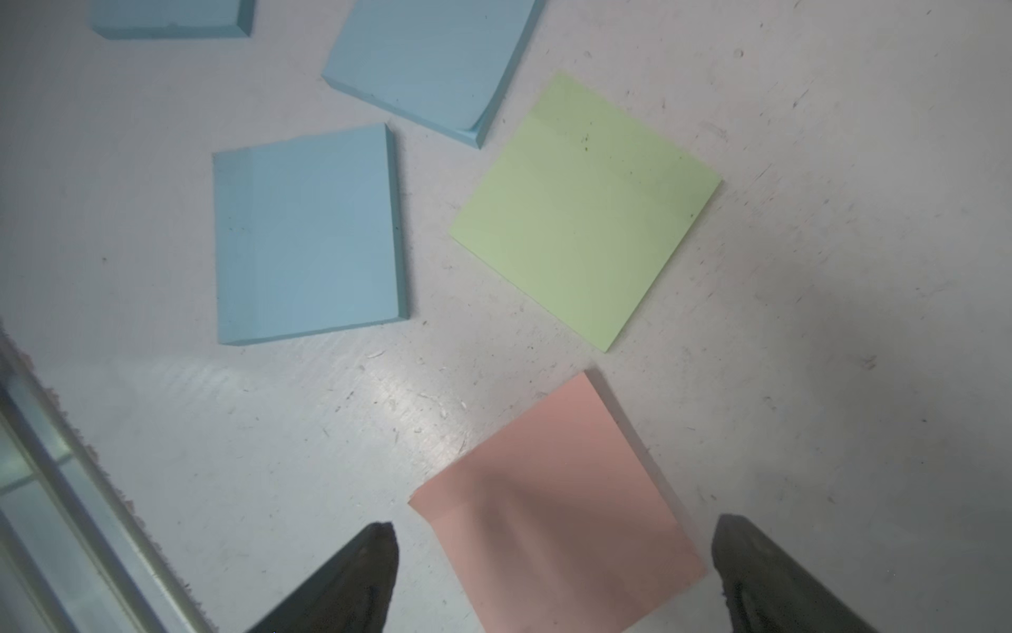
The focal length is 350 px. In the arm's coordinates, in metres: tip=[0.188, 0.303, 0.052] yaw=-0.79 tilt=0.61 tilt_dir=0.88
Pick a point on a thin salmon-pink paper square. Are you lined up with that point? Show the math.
Thin salmon-pink paper square: pixel (547, 466)
Going straight down, the gripper lands at: (542, 491)
Gap right in the picture ≈ 0.001 m
Gap up in the picture ≈ 0.008 m
Picture right, in the arm's axes = (cos(yaw), sin(yaw)) = (cos(-0.79), sin(-0.79)) = (0.704, -0.710)
Picture up, in the arm's axes = (-sin(yaw), cos(yaw)) = (0.710, 0.704)
Move = gap right × picture right + gap up × picture up = 0.001 × (0.704, -0.710) + 0.008 × (0.710, 0.704) = (0.006, 0.005) m
Goal = tip + move = (0.188, 0.303) + (0.006, 0.005) = (0.194, 0.308) m
Length of the move = √(0.006² + 0.005²) = 0.008 m
Lined up (within 0.02 m)? 0.008 < 0.02, so yes
